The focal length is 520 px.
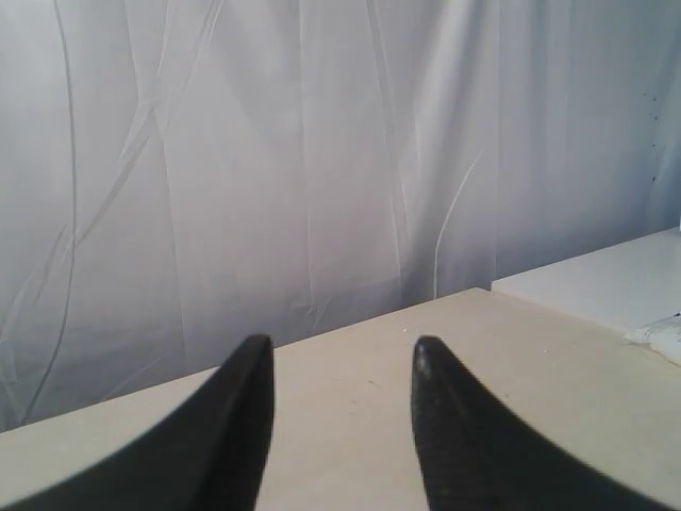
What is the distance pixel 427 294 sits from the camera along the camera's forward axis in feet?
3.629

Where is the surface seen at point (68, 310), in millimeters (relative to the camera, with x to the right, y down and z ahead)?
(-394, 115, 772)

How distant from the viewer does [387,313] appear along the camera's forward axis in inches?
41.78

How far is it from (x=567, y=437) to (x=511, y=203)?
2.085ft

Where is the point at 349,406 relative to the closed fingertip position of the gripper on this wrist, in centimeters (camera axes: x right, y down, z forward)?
(1.2, 19.5, 56.4)

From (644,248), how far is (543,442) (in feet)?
4.617

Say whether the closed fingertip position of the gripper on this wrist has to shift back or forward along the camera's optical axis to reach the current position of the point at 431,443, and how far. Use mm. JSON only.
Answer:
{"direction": "back", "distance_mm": 21}

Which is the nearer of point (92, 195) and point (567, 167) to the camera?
point (92, 195)

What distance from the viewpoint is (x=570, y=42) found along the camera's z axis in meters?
1.125

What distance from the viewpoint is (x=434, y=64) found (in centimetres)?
97.2

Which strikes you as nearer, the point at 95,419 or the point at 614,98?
the point at 95,419

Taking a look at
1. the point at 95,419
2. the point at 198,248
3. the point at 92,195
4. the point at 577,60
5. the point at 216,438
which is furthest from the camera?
the point at 577,60

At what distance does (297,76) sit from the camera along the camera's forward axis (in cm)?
85.0

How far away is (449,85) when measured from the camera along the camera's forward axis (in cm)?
99.7

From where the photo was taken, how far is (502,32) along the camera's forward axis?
1.031 meters

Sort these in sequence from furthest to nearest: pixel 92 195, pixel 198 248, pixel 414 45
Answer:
pixel 414 45 → pixel 198 248 → pixel 92 195

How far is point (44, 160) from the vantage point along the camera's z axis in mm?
711

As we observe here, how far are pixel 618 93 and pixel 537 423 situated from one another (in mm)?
918

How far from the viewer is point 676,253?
1.234 m

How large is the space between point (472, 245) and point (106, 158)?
2.445ft

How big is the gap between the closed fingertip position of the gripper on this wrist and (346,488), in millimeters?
477

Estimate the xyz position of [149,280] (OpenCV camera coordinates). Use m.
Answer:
(-0.295, 0.076, 0.819)

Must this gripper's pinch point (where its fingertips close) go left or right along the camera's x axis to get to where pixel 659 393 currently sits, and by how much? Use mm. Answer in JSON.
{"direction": "right", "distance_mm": 414}

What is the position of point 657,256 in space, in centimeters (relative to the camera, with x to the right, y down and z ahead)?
(73.8, 5.6, 122.7)

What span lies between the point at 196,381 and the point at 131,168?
321mm

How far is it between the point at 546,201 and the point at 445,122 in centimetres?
36.5

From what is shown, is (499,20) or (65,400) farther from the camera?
(499,20)
